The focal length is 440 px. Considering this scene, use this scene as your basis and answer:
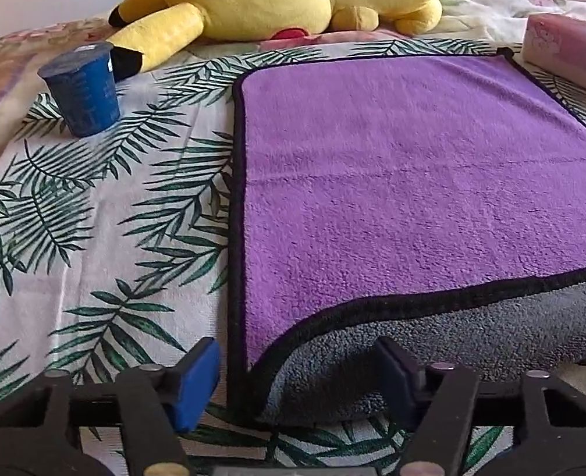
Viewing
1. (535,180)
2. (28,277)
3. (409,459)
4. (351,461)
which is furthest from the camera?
(535,180)

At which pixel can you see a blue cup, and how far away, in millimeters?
[81, 88], 304 millimeters

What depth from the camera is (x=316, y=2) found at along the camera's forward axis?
0.476 m

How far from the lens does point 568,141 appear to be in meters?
0.276

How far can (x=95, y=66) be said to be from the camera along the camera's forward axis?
0.301 metres

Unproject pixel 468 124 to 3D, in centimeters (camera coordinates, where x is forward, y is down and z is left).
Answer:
(29.2, -8.3, -12.8)

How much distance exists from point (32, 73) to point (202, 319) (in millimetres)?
516

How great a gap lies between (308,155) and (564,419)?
22.2 cm

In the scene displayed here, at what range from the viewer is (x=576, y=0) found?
0.659m

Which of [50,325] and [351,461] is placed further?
[50,325]

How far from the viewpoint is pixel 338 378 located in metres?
0.145

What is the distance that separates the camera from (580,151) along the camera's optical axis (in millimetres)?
267

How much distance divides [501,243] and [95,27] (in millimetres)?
724

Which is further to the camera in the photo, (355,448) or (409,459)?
(355,448)

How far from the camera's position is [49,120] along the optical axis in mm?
357

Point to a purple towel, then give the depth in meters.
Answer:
(416, 176), 0.253 meters

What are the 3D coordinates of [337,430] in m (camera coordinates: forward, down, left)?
(0.154, 0.073, -0.017)

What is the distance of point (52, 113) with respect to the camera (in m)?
0.371

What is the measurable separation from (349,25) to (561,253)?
42.3cm
